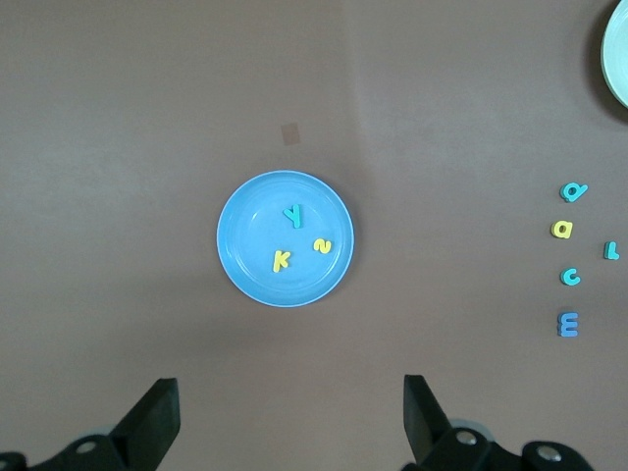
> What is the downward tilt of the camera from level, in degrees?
83 deg
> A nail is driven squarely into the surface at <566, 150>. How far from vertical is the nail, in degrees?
0 deg
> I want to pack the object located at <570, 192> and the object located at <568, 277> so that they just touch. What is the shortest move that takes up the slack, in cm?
9.5 cm
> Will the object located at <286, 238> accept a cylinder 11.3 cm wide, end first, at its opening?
yes
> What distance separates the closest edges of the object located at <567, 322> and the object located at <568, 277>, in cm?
4.2 cm
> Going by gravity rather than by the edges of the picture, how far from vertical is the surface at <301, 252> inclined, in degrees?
89 deg
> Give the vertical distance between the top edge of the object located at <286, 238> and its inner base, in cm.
1.7 cm
